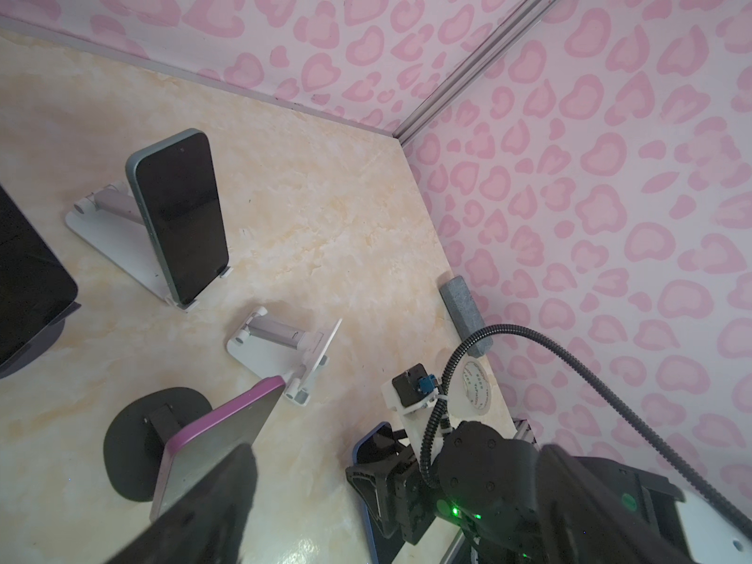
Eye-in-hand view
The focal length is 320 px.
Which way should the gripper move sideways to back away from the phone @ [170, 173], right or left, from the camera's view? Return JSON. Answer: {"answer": "right"}
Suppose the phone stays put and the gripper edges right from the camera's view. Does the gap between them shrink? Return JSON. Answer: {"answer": "no"}
